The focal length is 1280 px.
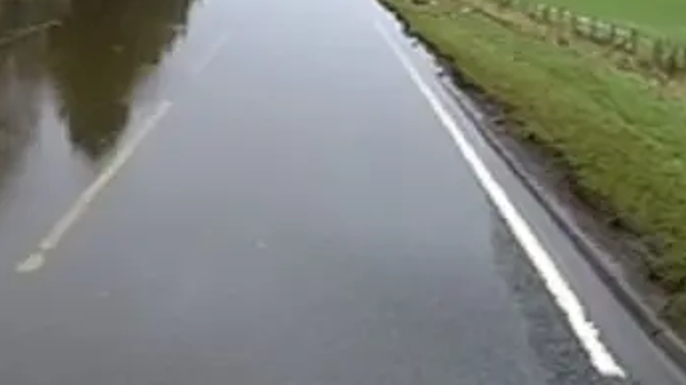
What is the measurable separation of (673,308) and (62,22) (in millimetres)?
22313

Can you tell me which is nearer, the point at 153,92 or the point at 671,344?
the point at 671,344

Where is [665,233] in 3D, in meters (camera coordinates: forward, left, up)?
(11.20, -2.75, -0.35)

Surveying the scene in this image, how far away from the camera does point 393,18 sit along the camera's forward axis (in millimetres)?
34681

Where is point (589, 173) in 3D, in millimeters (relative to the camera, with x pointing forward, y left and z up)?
(13973, -2636, 202)

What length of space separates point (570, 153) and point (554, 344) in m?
6.63

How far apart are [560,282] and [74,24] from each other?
2079cm

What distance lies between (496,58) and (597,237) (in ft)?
42.6

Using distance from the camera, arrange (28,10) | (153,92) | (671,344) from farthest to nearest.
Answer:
(28,10), (153,92), (671,344)

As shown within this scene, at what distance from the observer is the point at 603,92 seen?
19883 millimetres

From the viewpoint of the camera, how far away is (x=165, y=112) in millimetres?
18048

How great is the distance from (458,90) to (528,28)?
1047 centimetres

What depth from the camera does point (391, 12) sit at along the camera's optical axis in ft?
120

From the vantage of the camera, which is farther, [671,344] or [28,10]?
[28,10]

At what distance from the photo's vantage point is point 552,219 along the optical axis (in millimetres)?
12505

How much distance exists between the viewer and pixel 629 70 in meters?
24.8

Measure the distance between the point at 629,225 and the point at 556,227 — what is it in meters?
0.72

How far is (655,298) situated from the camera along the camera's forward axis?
9.72m

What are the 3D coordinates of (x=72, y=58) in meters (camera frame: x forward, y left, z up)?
(23.17, 4.95, 2.46)

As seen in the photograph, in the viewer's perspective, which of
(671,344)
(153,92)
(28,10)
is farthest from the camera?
(28,10)

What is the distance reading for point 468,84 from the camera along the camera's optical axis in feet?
72.0

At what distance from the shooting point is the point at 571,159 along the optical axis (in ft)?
48.7
